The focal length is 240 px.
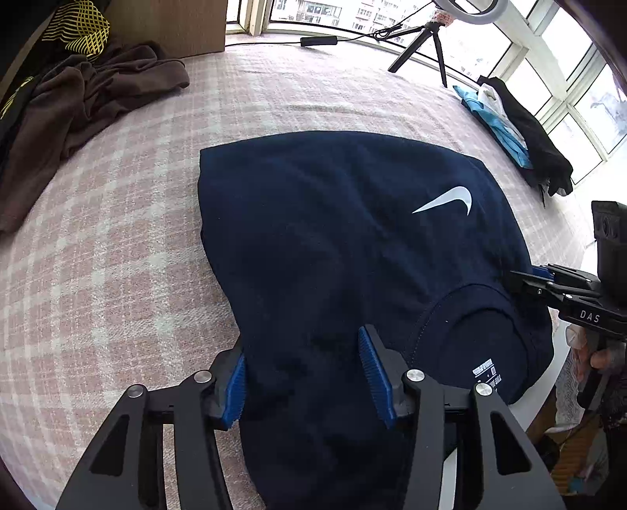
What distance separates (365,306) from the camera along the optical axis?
0.12 meters

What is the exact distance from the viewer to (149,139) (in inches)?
5.77

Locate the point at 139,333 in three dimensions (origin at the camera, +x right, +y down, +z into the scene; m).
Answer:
(-0.086, 0.033, 0.096)

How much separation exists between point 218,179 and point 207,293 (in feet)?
0.22

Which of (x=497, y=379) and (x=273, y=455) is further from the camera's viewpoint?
(x=497, y=379)

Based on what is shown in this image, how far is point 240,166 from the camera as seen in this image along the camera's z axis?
13.5 cm

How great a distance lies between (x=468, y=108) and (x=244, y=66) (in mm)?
430

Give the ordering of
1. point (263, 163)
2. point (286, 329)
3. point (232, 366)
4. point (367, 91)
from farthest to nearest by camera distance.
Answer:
1. point (367, 91)
2. point (263, 163)
3. point (286, 329)
4. point (232, 366)

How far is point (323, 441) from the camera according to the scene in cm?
9.0

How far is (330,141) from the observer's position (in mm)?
162

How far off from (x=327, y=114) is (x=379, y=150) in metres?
0.07

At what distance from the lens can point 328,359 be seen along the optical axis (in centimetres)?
10.4

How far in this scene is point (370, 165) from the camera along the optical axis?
0.16 meters

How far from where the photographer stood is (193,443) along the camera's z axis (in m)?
0.04

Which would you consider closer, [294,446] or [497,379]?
[294,446]

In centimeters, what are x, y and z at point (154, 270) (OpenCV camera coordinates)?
(-8.3, 0.2, 11.0)

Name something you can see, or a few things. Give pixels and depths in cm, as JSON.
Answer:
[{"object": "navy shirt", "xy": [333, 235], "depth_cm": 12.7}]

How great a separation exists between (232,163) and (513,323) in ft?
0.79
